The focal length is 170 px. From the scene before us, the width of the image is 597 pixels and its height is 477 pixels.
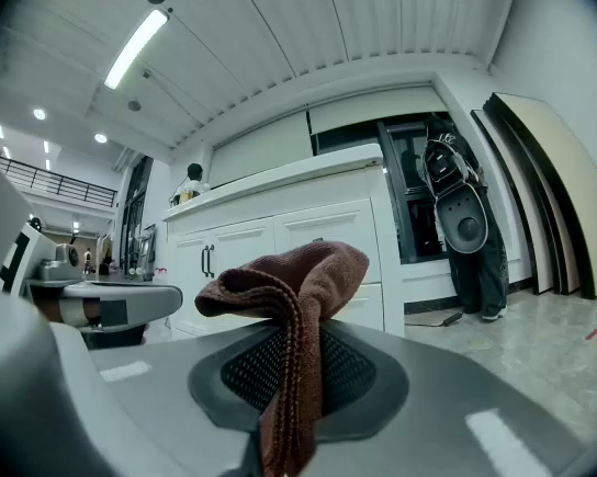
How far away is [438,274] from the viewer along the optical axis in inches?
43.72

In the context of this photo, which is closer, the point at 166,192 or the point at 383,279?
the point at 383,279

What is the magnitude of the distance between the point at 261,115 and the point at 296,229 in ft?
7.990

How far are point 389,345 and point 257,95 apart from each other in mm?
2989

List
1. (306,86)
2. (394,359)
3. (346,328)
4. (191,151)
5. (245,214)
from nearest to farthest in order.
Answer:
(394,359)
(346,328)
(245,214)
(306,86)
(191,151)

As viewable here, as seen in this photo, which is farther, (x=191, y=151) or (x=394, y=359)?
(x=191, y=151)

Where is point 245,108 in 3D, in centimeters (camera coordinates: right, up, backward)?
(-83.2, 198.1, -208.4)

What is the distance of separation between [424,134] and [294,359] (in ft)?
7.550

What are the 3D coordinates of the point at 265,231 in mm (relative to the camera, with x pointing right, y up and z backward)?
(-106, 21, -517)

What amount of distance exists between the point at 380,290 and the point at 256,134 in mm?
2674

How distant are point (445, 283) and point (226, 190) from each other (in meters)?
1.663

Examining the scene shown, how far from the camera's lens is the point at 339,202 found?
0.439 m

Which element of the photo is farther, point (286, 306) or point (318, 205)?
point (318, 205)

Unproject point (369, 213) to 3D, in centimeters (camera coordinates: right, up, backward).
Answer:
(18.4, 6.6, -40.5)

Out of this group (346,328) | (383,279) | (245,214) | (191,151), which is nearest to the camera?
(346,328)

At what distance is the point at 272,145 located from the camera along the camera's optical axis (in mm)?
2090

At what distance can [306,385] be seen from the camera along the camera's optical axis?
77 millimetres

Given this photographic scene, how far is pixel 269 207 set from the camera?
522mm

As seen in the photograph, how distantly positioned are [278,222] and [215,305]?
0.417m

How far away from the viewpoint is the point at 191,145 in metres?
2.588

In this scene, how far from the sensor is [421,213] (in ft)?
4.828

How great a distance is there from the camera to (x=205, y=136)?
7.955 ft

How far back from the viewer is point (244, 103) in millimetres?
2091
